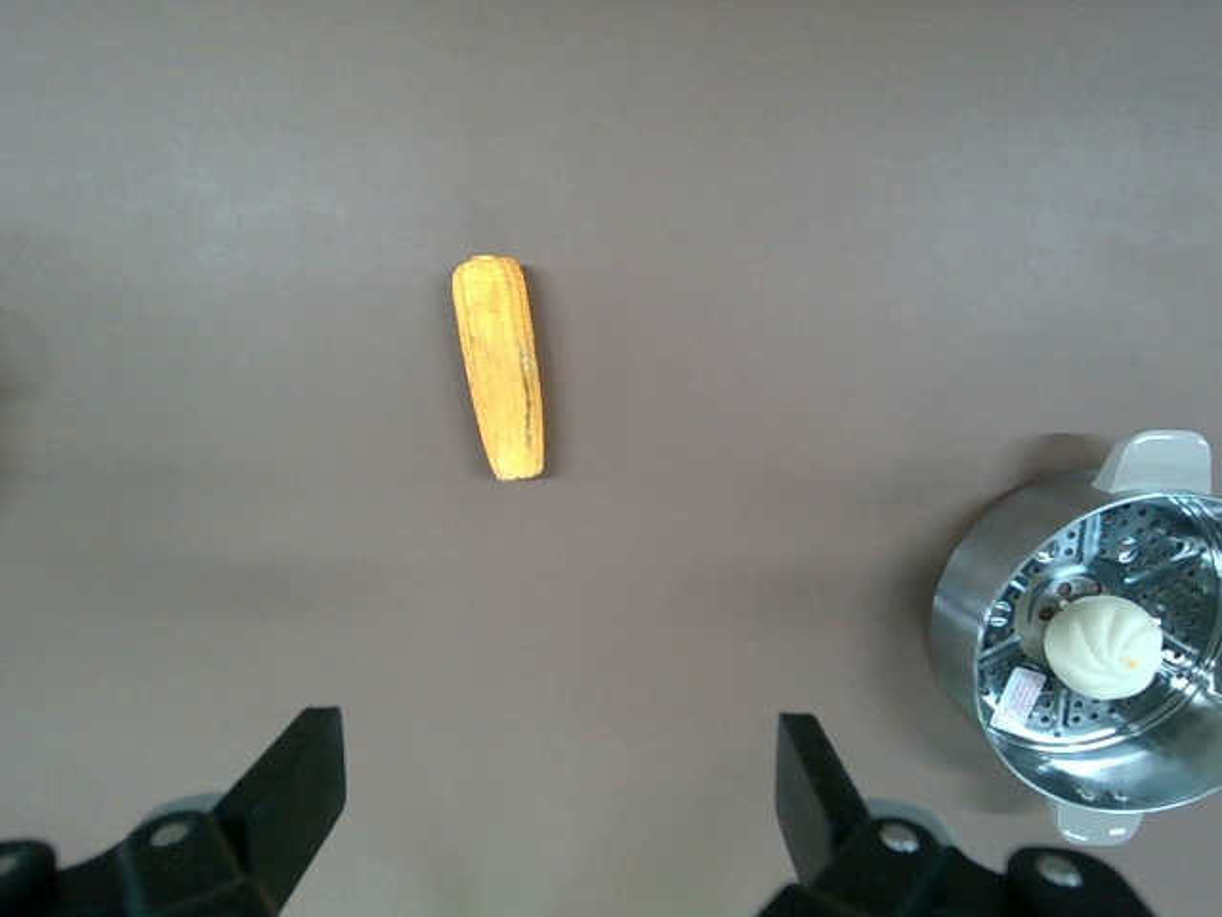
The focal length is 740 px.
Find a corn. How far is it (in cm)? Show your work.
Pixel: (489, 285)
Endpoints: (483, 257), (520, 478)
Size in pixels = sqrt((520 - 483)^2 + (478 - 257)^2) = 224 px
Real size ≈ 15.1 cm
Distance from the camera = focal length * real size / size in pixels = 740 * 15.1 / 224 = 49.9 cm
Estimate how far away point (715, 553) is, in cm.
57.1
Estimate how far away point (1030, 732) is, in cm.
59.5
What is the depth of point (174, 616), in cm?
58.5
